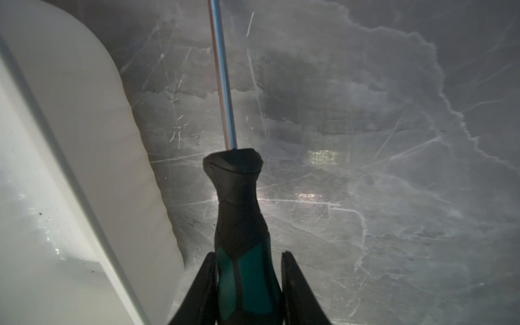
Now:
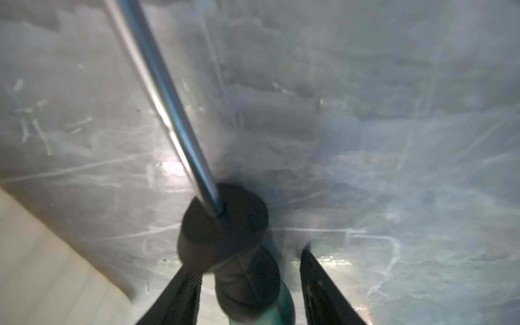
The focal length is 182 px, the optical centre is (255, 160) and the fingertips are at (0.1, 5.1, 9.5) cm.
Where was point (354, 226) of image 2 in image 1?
[331, 200]
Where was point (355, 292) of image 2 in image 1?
[344, 268]
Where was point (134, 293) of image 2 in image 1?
[186, 259]
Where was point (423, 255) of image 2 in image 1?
[383, 229]
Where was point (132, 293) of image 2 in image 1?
[185, 258]
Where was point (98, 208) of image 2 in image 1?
[189, 181]
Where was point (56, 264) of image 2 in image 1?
[161, 213]
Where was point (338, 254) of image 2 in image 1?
[326, 225]
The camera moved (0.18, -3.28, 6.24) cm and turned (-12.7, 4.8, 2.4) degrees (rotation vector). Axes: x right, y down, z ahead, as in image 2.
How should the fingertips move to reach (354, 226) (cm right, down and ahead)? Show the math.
In image 1: (331, 200)
Lens distortion: small
With the camera's turn undone = (331, 200) rotated by (12.7, -4.8, -2.4) degrees = (313, 156)
Disparity in y = 156 - 226 = -70 px
Pixels from centre = 156 - 160 = -4 px
Depth = (focal length * move down - pixels from centre * move ahead) / disparity = (182 * (-3.28) - (-4) * 6.24) / (-70) = (-596.96 - (-24.96)) / (-70) = -572 / (-70) = 8.2 cm
Right of the camera ≈ 4.4 cm
Down from the camera ≈ 2.8 cm
From the fingertips = (right, down, depth) - fingertips = (4.4, 2.8, 8.2) - (0.1, 5.1, 9.5) = (4.3, -2.3, -1.3) cm
Between the fingers? no
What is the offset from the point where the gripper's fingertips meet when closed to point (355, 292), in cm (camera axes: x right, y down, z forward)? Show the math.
In image 1: (344, 268)
Lens distortion: small
With the camera's turn undone = (344, 268) rotated by (12.7, -4.8, -2.4) degrees = (322, 214)
Disparity in y = 214 - 292 = -78 px
Pixels from centre = 214 - 160 = 54 px
Depth = (focal length * move down - pixels from centre * move ahead) / disparity = (182 * (-3.28) - 54 * 6.24) / (-78) = (-596.96 - 336.96) / (-78) = -933.92 / (-78) = 12.0 cm
Right of the camera ≈ 6.6 cm
Down from the camera ≈ 8.1 cm
From the fingertips = (right, down, depth) - fingertips = (6.6, 8.1, 12.0) - (0.1, 5.1, 9.5) = (6.5, 3.0, 2.5) cm
Between the fingers? no
